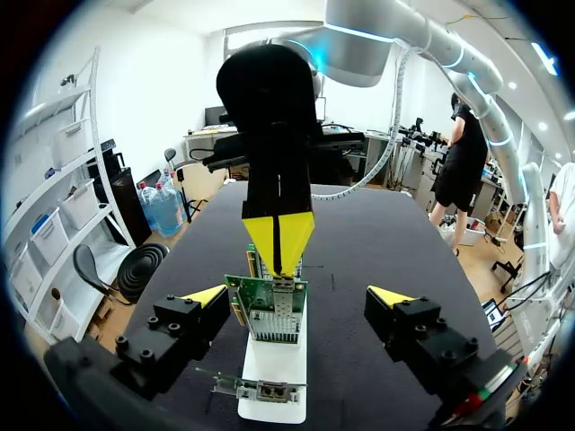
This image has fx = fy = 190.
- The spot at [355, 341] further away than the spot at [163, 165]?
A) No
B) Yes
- A
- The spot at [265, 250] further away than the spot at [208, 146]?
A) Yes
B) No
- B
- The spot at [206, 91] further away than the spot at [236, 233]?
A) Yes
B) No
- A
